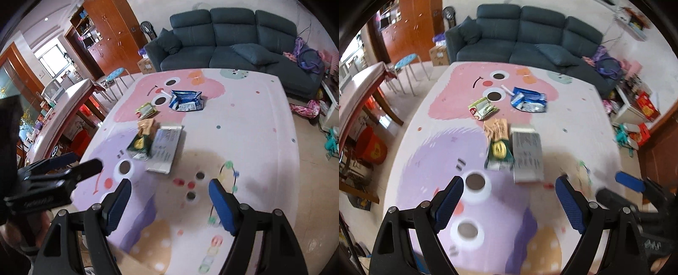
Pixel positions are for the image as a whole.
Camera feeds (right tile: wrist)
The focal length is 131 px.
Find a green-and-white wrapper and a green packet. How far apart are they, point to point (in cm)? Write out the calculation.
Green-and-white wrapper: pixel (482, 109), depth ≈ 31.7 cm
Green packet: pixel (499, 152), depth ≈ 24.4 cm
Difference in the image plane ≈ 11.4 cm
Depth difference = 31.7 - 24.4 = 7.3 cm
Total distance = √(difference in the image plane² + depth difference²) = √(11.4² + 7.3²) = 13.5 cm
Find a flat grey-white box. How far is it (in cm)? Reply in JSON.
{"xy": [528, 154], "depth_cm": 26.1}
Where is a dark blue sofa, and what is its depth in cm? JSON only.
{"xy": [525, 38], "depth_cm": 129.0}
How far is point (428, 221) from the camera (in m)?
0.05
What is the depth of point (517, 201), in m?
0.24
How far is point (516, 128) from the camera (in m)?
0.30
